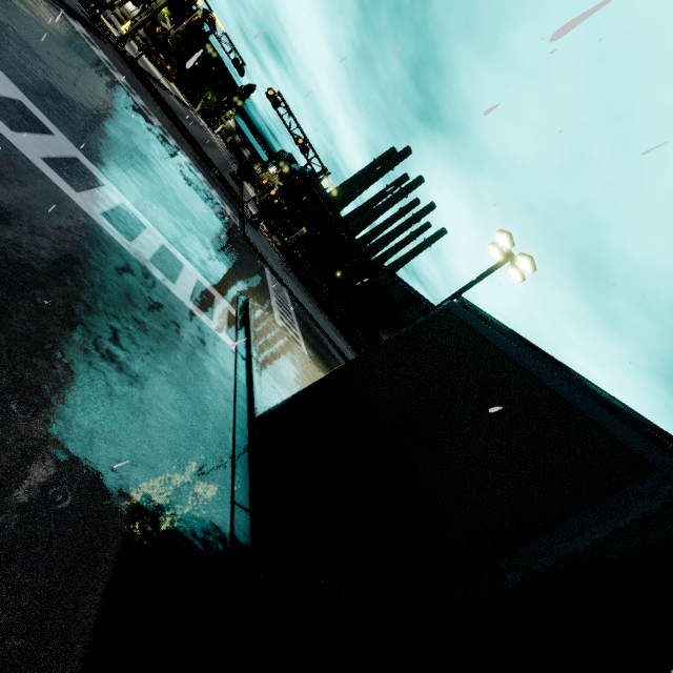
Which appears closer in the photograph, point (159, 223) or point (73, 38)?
point (159, 223)

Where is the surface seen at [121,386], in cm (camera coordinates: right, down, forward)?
(-327, 76, 512)

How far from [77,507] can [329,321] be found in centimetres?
3727

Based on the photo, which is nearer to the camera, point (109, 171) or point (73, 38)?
point (109, 171)

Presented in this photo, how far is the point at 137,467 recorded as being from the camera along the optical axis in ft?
14.6

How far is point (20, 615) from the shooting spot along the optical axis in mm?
2666

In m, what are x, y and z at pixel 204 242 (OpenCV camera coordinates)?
(-5.67, -4.04, 14.45)

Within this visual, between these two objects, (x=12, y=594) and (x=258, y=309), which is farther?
(x=258, y=309)

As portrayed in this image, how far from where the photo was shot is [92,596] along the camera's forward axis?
315 centimetres

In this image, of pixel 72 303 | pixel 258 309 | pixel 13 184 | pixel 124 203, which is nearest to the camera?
pixel 72 303

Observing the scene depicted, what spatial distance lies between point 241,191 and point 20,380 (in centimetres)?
5164

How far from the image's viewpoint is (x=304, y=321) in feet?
82.2

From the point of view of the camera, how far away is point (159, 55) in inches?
2331

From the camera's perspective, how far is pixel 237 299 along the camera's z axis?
13242mm

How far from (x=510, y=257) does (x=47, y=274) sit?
1458 centimetres

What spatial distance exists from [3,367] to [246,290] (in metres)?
12.1

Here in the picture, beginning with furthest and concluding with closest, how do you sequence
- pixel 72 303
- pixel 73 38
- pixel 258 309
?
pixel 73 38 > pixel 258 309 > pixel 72 303

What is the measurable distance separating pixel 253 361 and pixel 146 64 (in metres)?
51.5

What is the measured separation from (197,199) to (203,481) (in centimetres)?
1761

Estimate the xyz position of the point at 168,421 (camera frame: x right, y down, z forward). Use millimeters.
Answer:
(-2767, 1396, 5551)

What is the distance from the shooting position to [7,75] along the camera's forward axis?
8.25m

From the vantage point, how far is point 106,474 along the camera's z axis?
13.2 ft

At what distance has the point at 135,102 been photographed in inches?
814
